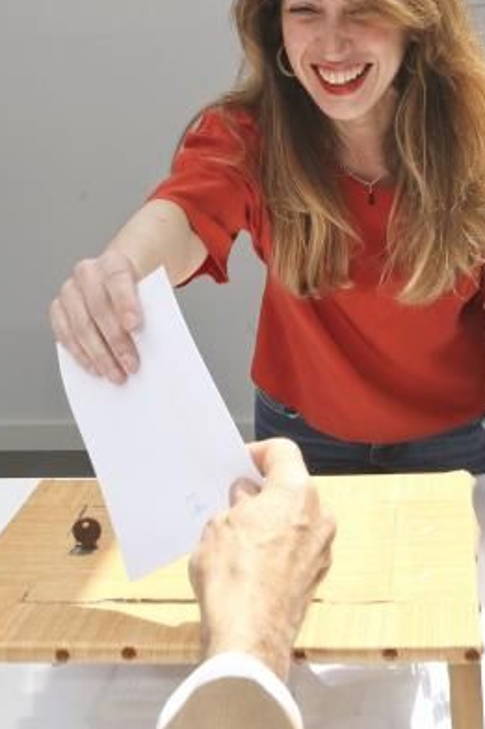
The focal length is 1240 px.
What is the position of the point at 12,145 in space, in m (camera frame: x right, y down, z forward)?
(-0.82, -0.78, 4.37)

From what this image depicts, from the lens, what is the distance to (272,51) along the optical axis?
1709mm

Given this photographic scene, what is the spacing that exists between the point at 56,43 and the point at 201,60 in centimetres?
51

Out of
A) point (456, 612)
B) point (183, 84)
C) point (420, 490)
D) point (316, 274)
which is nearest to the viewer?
point (456, 612)

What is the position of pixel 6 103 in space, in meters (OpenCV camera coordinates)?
(-0.84, -0.92, 4.33)

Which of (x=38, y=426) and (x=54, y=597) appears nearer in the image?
(x=54, y=597)

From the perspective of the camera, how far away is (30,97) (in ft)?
14.1

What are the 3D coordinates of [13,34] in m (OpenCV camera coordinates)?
(-0.80, -1.15, 4.25)

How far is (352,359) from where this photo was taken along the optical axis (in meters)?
1.73

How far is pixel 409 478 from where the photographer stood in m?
1.15

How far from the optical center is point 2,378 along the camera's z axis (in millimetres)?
4611

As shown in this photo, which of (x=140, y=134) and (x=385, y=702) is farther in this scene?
(x=140, y=134)

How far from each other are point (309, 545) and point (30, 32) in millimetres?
3684

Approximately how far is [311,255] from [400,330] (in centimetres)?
17

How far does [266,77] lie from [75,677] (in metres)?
1.01

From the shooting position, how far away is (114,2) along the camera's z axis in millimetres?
4182

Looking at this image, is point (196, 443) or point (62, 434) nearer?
point (196, 443)

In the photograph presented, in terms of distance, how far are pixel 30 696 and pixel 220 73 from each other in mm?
3509

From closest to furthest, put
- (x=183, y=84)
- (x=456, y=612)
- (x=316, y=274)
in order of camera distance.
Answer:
(x=456, y=612) → (x=316, y=274) → (x=183, y=84)

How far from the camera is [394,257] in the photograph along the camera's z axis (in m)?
1.64

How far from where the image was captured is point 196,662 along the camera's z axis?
0.84m

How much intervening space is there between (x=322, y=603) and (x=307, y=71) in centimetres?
88

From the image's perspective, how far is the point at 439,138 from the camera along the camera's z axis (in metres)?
1.66
